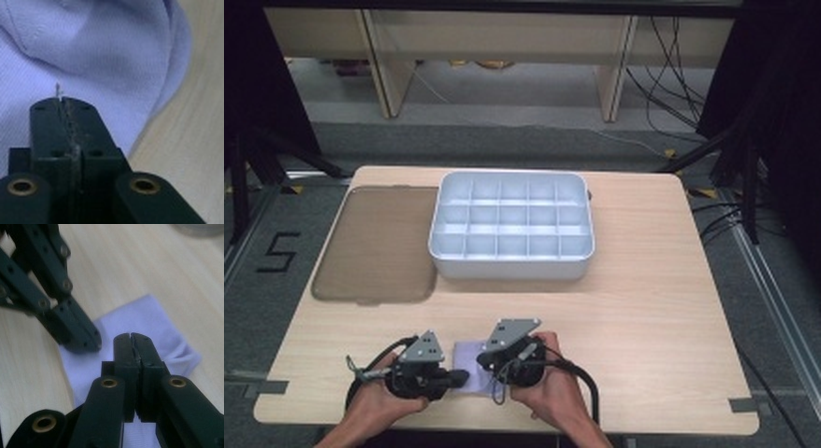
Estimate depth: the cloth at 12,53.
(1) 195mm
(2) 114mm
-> (2) 114mm
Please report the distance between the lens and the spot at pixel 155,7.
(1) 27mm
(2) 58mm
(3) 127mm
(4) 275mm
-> (3) 127mm
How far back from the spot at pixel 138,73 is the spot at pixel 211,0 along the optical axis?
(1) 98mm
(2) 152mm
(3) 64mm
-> (3) 64mm
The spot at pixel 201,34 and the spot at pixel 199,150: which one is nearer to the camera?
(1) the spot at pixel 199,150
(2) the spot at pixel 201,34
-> (1) the spot at pixel 199,150
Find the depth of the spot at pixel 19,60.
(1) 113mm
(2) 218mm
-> (1) 113mm
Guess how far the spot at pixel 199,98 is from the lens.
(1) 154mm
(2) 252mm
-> (1) 154mm
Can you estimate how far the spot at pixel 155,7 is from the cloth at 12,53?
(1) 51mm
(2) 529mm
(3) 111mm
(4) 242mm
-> (1) 51mm
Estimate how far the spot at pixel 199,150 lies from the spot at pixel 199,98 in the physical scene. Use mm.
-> 23mm.
